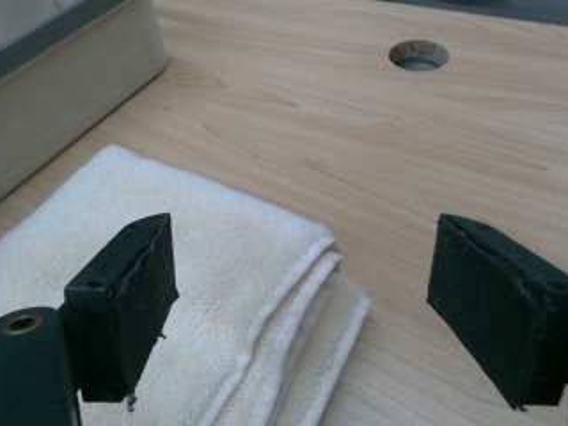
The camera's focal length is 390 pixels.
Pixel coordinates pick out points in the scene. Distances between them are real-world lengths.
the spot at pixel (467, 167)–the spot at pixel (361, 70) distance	13 centimetres.
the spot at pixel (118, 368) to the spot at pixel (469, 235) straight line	8 centimetres.
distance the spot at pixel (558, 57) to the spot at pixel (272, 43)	24 centimetres.
